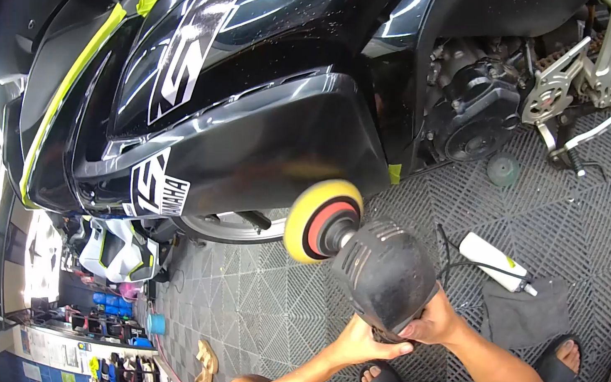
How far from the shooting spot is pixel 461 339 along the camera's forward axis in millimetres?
237

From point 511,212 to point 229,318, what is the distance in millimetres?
1342

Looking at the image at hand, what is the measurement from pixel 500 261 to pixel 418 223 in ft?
0.884

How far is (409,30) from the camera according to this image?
0.483ft

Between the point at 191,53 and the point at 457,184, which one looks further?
the point at 457,184

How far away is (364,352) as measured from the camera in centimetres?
28.1

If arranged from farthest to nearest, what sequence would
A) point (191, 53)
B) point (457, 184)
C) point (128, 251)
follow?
point (128, 251)
point (457, 184)
point (191, 53)

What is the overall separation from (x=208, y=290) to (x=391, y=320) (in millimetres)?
1602

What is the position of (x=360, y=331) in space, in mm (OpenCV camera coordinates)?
(72, 189, 301)

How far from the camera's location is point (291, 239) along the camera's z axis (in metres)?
0.242

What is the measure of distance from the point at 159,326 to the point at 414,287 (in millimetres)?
3205

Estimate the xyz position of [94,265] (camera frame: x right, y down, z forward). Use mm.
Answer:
(-2064, 669, 1774)

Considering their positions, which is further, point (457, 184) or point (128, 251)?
point (128, 251)

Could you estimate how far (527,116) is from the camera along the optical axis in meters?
0.239

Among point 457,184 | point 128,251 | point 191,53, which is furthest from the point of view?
point 128,251

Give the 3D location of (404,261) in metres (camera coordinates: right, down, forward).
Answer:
(0.072, 0.051, 0.172)

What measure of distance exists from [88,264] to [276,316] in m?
2.233

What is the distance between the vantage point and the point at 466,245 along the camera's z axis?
49.2 centimetres

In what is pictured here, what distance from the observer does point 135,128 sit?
0.209 m

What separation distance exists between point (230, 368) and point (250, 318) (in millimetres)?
397

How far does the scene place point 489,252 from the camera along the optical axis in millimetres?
441

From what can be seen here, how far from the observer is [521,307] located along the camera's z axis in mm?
351
